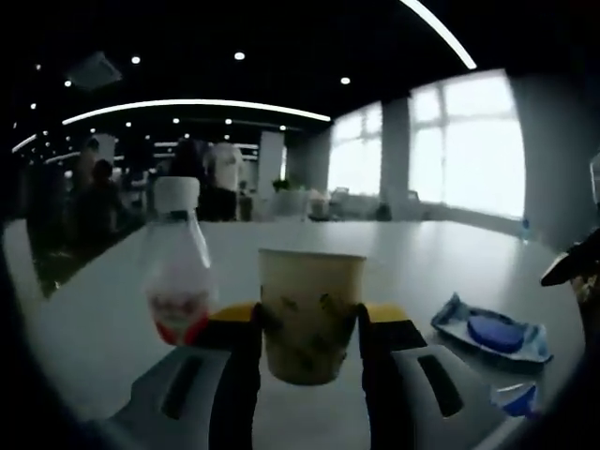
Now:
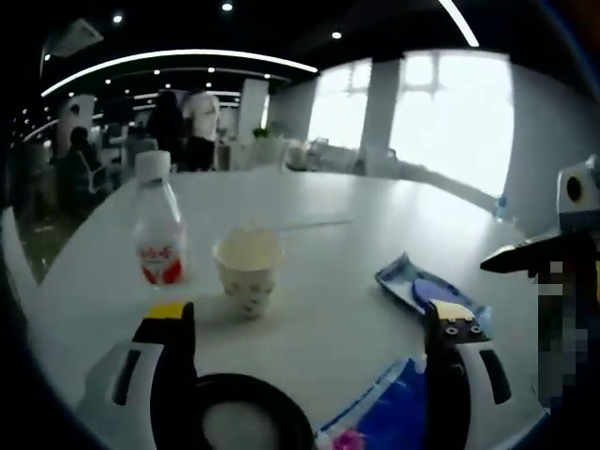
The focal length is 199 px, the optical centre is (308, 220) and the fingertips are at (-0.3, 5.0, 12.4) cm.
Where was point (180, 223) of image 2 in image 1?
[209, 270]
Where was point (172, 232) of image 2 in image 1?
[197, 281]
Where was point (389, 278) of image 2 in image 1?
[445, 321]
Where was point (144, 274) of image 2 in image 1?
[159, 331]
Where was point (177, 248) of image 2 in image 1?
[204, 303]
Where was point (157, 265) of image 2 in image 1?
[176, 322]
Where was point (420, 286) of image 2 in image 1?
[475, 323]
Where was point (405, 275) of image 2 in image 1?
[458, 315]
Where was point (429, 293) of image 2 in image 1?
[484, 329]
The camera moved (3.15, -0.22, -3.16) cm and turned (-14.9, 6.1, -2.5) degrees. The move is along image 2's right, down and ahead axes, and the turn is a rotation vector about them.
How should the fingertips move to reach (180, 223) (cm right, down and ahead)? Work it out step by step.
Match in image 1: (209, 270)
Lens distortion: too large to triangulate
Depth by eye ≈ 14.7 cm
Right of the camera ≈ -11.0 cm
Down from the camera ≈ 0.3 cm
From the fingertips = (right, down, depth) − fingertips = (-11.0, 0.3, 14.7) − (-0.3, 5.0, 12.4) = (-10.7, -4.7, 2.3) cm
Is that point where the fingertips would close? no
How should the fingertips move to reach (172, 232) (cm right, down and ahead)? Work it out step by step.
Match in image 1: (197, 281)
Lens distortion: too large to triangulate
Depth by eye ≈ 13.6 cm
Right of the camera ≈ -11.2 cm
Down from the camera ≈ 1.0 cm
From the fingertips = (right, down, depth) − fingertips = (-11.2, 1.0, 13.6) − (-0.3, 5.0, 12.4) = (-10.9, -4.0, 1.2) cm
Is that point where the fingertips would close? no
